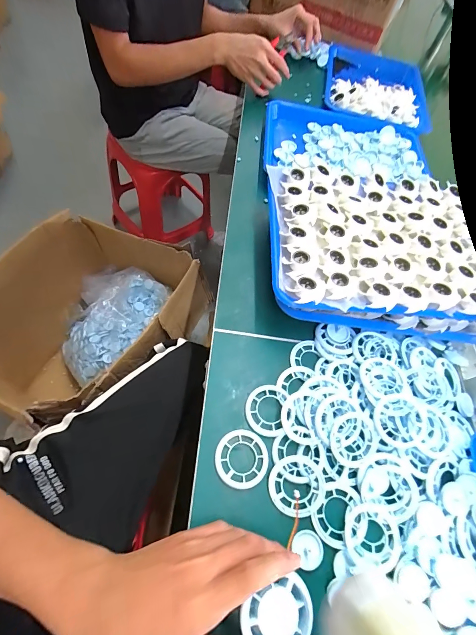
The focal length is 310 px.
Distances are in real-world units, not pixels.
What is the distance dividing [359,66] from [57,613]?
1.139 metres

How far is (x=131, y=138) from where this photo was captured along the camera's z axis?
2.827ft

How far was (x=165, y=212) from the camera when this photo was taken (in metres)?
1.461

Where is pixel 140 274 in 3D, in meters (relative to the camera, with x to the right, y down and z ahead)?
(-0.303, -0.132, 0.946)

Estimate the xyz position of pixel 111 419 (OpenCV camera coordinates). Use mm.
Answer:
(-206, 166, 496)

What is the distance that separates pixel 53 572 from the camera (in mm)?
236

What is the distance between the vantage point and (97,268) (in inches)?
40.22

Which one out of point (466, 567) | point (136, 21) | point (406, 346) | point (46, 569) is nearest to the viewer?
point (46, 569)

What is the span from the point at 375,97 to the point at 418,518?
2.624ft

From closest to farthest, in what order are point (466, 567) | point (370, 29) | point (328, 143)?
point (466, 567) < point (328, 143) < point (370, 29)

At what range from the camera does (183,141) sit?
0.857 m

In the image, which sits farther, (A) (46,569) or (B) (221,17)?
(B) (221,17)

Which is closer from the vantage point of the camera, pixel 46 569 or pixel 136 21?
pixel 46 569

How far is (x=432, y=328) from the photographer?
0.412 metres

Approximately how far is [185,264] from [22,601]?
2.473 feet

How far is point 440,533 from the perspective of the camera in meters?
0.312

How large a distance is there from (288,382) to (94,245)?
81.6 cm

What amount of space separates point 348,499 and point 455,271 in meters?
0.320

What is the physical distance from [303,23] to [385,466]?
0.937 metres

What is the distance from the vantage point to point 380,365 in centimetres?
38.0

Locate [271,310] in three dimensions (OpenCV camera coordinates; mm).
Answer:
(46, -10, 423)

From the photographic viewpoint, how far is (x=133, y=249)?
923 millimetres

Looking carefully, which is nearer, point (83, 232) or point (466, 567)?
point (466, 567)
